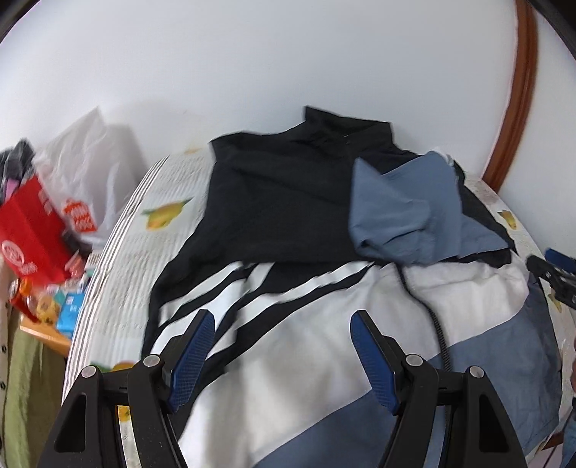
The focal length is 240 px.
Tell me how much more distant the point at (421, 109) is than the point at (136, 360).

27.3 centimeters

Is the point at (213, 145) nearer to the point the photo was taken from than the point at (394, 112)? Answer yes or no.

yes

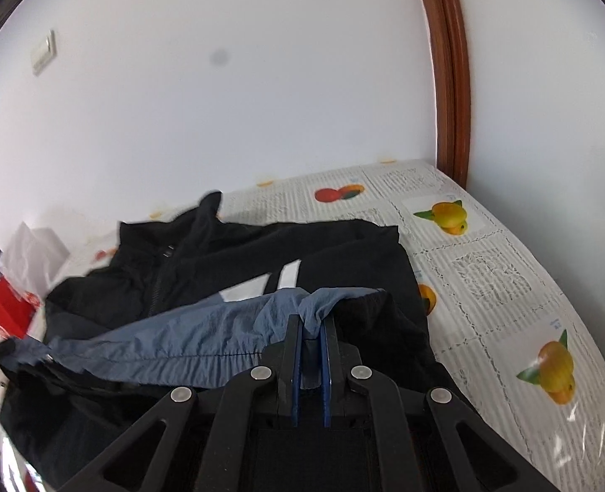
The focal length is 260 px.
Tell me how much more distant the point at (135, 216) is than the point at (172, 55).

17.6 centimeters

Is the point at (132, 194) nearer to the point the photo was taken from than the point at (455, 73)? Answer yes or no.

no

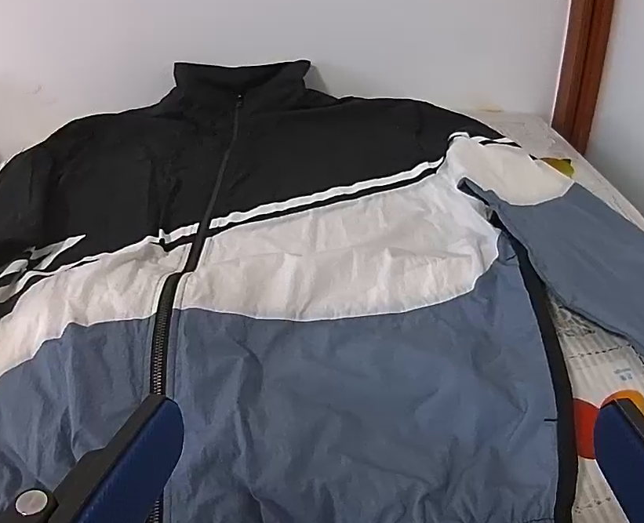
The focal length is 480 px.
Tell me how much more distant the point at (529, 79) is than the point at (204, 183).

17.5 centimeters

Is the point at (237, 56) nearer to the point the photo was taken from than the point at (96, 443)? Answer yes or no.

no

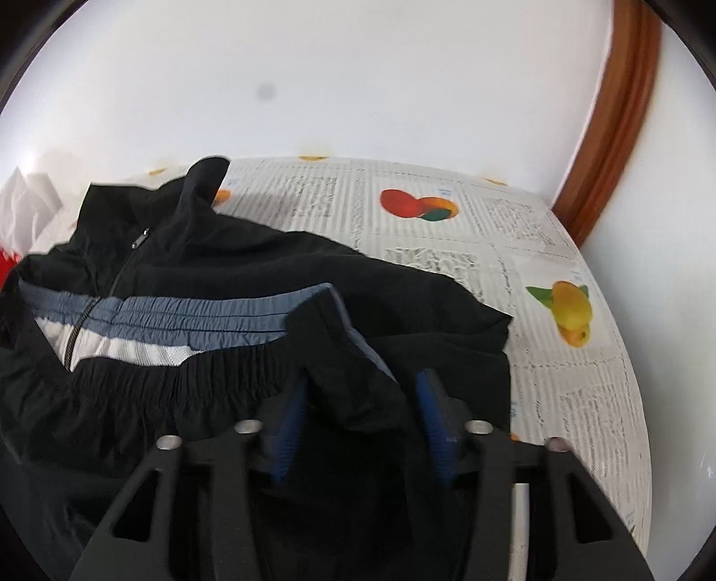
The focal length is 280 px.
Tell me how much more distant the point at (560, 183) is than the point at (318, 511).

21.9 centimeters

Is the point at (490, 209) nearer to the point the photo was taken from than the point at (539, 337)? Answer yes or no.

no

